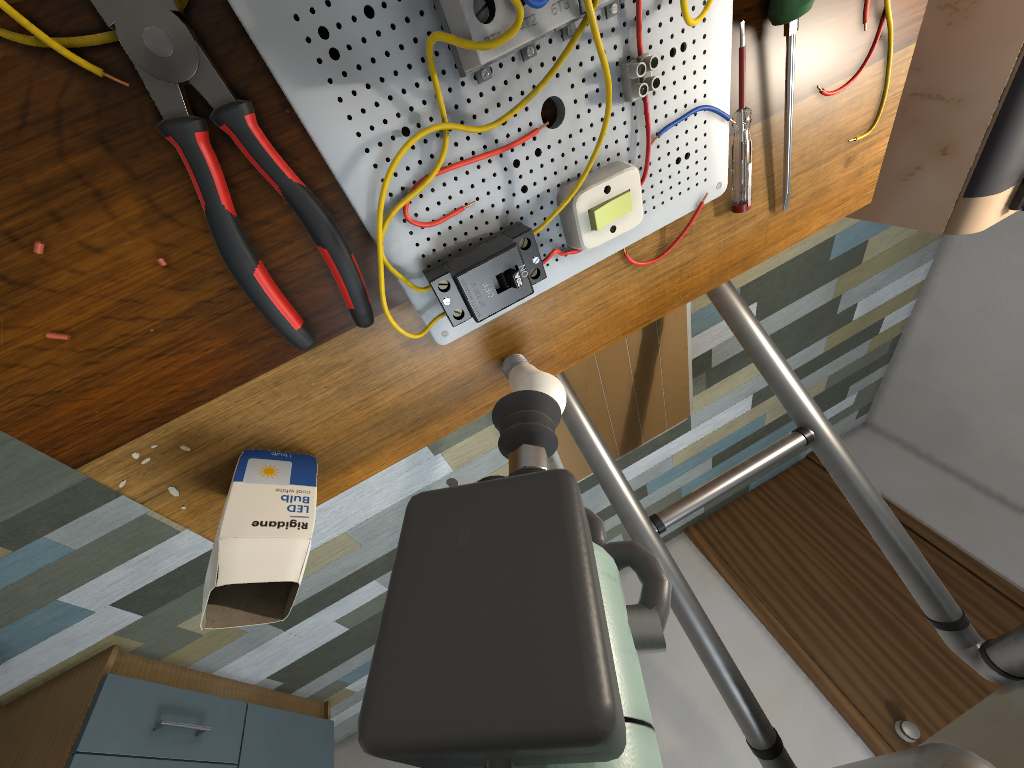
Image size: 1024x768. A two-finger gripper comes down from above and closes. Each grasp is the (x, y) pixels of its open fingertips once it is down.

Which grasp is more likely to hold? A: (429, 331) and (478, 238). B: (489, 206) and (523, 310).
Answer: B

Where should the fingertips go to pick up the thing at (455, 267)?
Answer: [[450, 225], [516, 313]]

